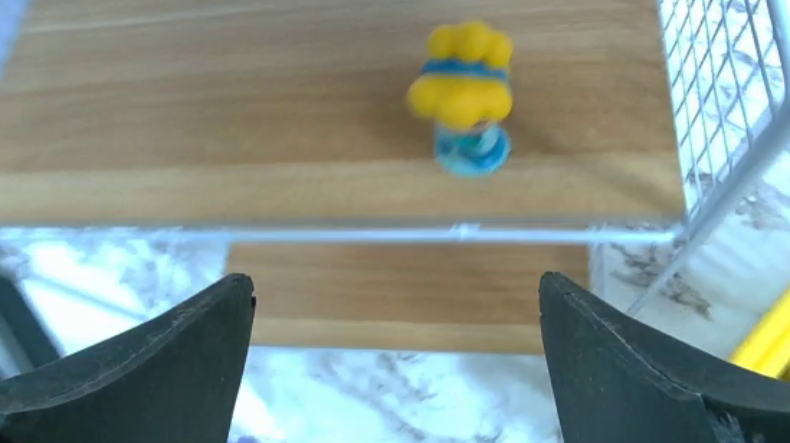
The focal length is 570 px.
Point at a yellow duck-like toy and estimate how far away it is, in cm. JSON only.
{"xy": [462, 92], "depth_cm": 16.0}
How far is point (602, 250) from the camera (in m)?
0.434
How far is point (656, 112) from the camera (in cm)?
19.8
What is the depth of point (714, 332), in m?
0.399
